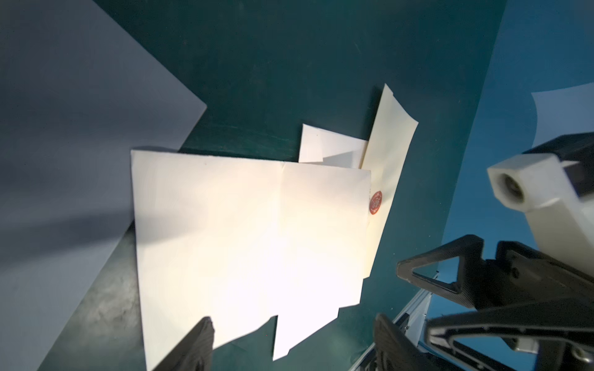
the grey sheet @ (91, 99) relative to gripper - Left by 3.4 inches, up by 3.3 inches, forward by 1.4 inches.
the paper @ (250, 231) sideways distance from gripper - Left by 1.3 inches.
lateral correction for the red wax seal - Right.
the red wax seal ahead of fingertips along the gripper's pointing direction - 7.1 inches.
the paper @ (250, 231) depth along approach from the jaw tips - 2.8 inches.
